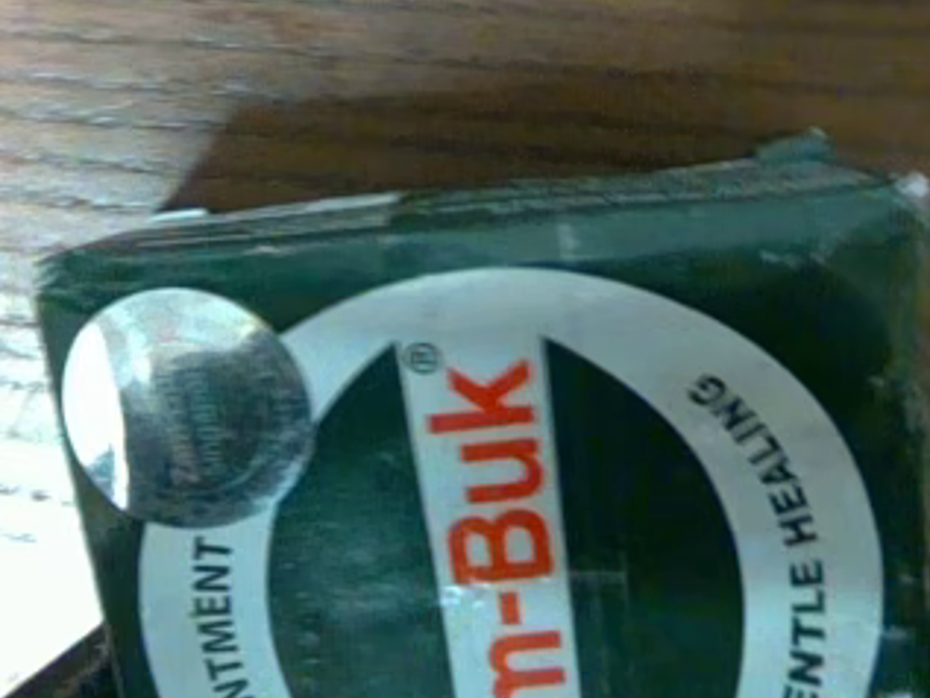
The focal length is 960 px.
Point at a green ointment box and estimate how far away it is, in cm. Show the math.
Pixel: (497, 429)
Edges: (77, 495), (922, 483)
Apparent size = √((922 - 77)² + (495 - 483)²) = 845 px
Actual size ≈ 5.9 cm
Depth = focal length × actual size / apparent size = 960 × 5.9 / 845 = 6.7 cm
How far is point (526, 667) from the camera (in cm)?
6.8
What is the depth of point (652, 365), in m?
0.063
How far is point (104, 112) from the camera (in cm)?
8.5
